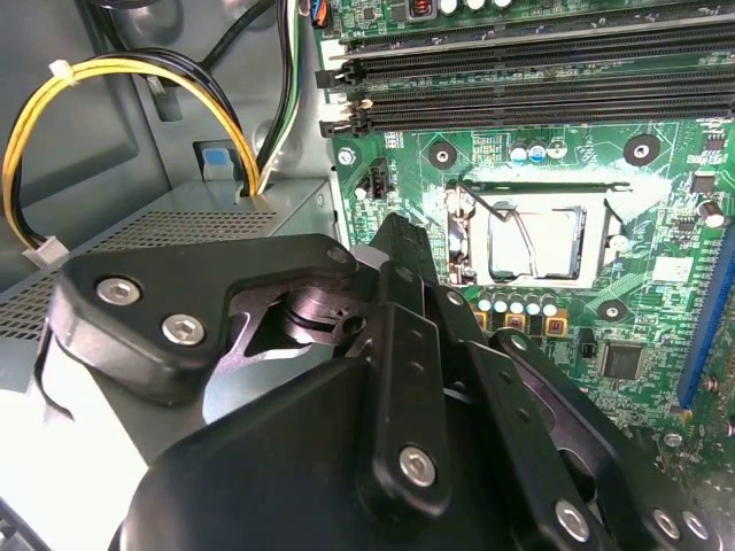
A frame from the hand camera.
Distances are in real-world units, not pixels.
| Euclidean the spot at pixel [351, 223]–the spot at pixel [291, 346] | 5 in |
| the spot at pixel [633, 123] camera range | 7 in |
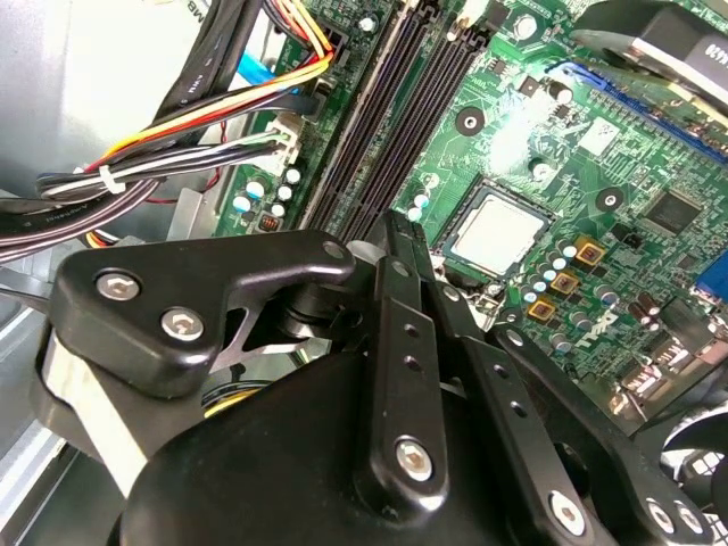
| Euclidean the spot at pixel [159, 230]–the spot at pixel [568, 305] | 9 in |
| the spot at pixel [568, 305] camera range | 9 in |
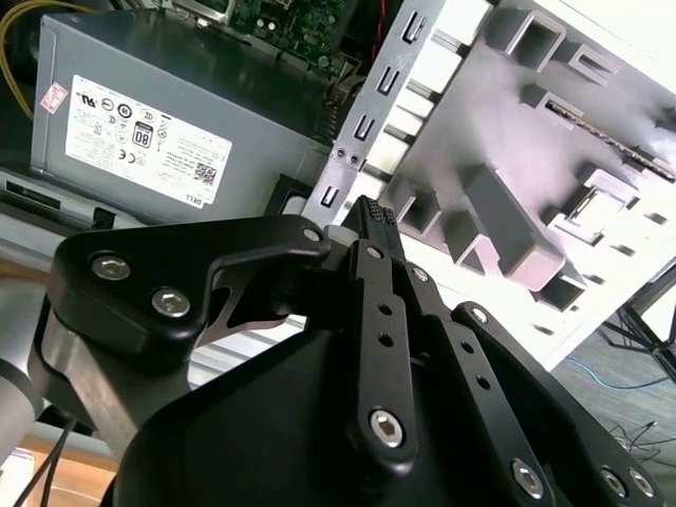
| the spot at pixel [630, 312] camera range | 51 in |
